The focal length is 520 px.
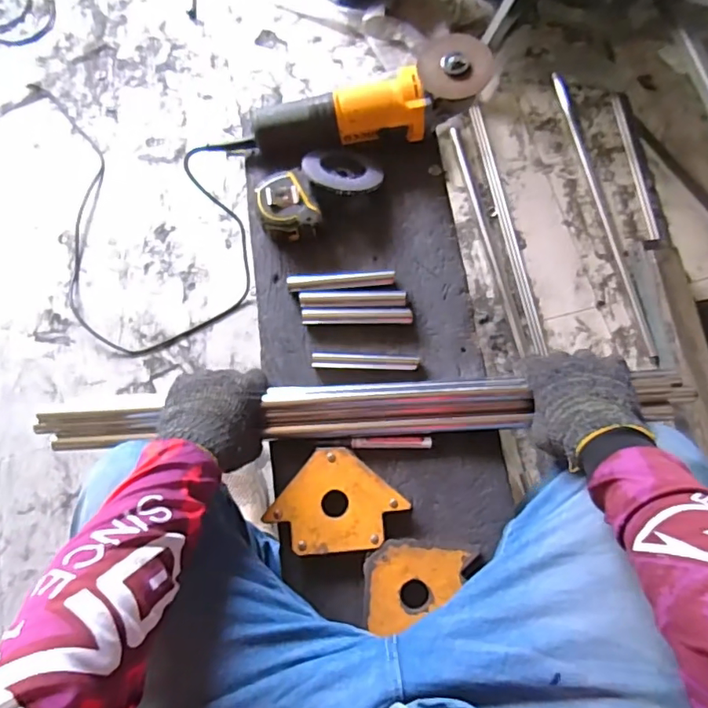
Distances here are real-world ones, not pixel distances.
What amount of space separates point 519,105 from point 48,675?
1203 mm

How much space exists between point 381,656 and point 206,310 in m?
0.767

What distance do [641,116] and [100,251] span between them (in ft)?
3.851

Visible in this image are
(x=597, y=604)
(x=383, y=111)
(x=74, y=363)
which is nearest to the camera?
(x=597, y=604)

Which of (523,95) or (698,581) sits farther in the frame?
(523,95)

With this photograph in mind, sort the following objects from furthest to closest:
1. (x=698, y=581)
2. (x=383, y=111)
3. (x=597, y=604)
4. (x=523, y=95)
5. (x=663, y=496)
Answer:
(x=523, y=95), (x=383, y=111), (x=597, y=604), (x=663, y=496), (x=698, y=581)

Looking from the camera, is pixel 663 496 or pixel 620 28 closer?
pixel 663 496

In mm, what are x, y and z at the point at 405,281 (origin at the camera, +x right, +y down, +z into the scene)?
(61, -86, 609)

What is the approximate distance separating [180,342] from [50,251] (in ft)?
1.124

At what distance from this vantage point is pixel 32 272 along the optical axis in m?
1.050

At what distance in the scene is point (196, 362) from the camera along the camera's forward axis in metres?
1.003

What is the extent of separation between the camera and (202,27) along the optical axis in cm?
118.4

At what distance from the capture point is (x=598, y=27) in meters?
1.135

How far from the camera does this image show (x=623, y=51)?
3.694 feet

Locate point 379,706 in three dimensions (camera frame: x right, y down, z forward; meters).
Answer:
(0.019, 0.264, 0.387)

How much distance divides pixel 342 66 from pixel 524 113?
41.3cm

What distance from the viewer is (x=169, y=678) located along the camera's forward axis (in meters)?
0.393

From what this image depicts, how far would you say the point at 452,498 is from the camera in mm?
544

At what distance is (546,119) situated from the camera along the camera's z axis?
109.6 centimetres

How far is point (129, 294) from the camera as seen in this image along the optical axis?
1.037 meters

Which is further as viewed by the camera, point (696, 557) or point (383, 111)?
point (383, 111)

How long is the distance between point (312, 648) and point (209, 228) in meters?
0.853

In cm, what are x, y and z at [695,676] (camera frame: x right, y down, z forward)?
(19.7, 18.6, 29.8)
